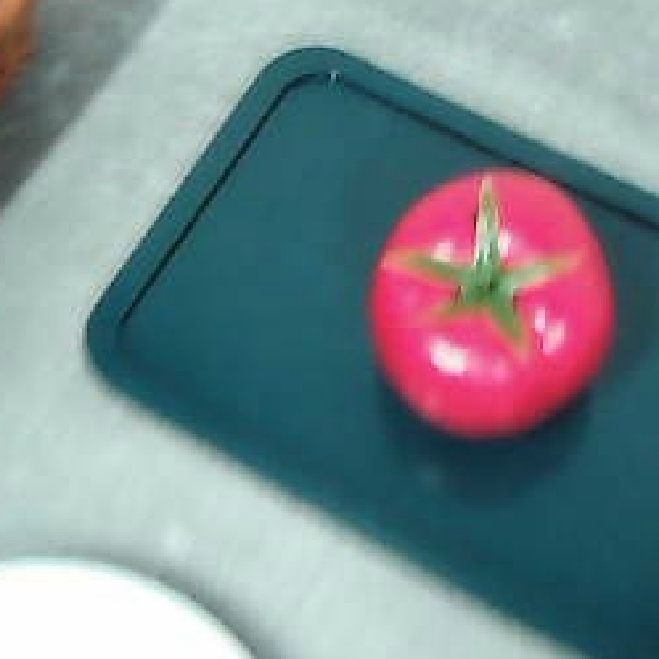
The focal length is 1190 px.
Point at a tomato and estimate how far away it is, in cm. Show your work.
Pixel: (490, 289)
Edges: (421, 201), (559, 408)
Size in pixels = sqrt((559 - 421)**2 + (408 - 201)**2) = 249 px
Real size ~ 7.8 cm
Distance = focal length * real size / size in pixels = 1190 * 7.8 / 249 = 37.3 cm
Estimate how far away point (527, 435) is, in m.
0.41
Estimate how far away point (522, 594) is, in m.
0.39
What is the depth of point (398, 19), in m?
0.47
